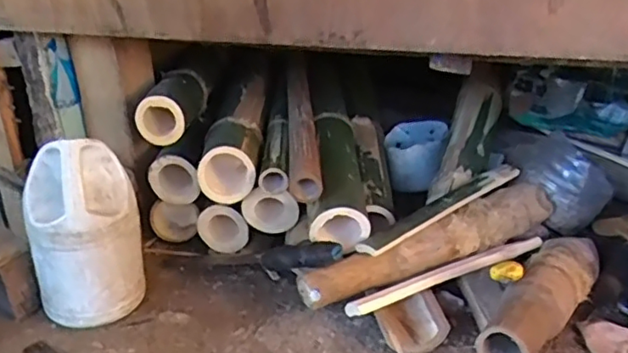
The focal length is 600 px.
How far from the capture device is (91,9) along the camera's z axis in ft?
2.803

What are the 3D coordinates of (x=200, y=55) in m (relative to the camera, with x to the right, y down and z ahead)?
(-0.253, -0.270, 1.338)

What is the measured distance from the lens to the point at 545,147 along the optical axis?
1109 mm

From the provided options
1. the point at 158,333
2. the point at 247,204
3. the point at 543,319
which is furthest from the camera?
the point at 247,204

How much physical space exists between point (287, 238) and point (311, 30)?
393mm

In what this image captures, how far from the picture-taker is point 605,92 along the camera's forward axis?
46.00 inches

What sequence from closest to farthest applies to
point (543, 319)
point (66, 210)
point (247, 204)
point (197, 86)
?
1. point (543, 319)
2. point (66, 210)
3. point (247, 204)
4. point (197, 86)

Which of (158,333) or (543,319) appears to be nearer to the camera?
(543,319)

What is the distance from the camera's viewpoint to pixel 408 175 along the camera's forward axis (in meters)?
1.212

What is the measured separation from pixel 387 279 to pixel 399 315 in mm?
56

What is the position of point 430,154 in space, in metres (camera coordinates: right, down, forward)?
(0.235, -0.045, 1.208)

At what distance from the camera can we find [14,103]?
42.13 inches

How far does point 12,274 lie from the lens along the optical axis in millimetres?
889

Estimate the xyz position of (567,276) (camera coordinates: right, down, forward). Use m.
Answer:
(0.352, 0.139, 0.835)

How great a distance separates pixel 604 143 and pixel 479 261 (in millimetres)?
447

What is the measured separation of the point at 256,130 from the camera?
3.386 ft

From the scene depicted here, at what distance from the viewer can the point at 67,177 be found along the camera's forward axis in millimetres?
814

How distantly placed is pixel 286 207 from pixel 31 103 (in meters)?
0.478

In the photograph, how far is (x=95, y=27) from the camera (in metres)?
0.866

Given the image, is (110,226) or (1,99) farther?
(1,99)

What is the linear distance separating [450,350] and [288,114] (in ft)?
1.611

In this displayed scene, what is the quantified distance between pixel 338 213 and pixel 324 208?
28 millimetres

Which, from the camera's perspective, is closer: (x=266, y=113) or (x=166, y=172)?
(x=166, y=172)
